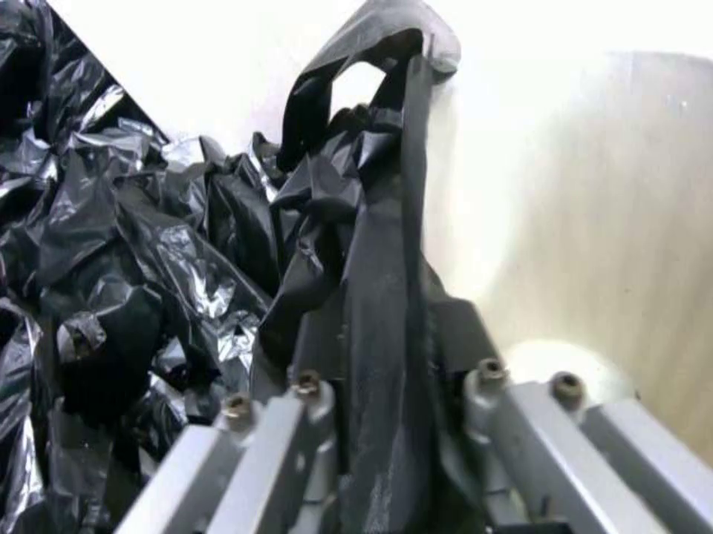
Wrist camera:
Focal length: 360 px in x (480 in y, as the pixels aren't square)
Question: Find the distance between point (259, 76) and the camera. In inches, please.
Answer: roughly 21.1 in

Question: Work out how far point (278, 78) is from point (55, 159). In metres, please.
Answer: roughly 0.415 m

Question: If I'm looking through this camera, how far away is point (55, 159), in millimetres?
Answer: roughly 611 mm

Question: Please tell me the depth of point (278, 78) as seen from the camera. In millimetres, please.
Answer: roughly 530 mm

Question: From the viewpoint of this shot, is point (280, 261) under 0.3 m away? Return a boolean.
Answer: false

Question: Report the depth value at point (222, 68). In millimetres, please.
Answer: roughly 541 mm

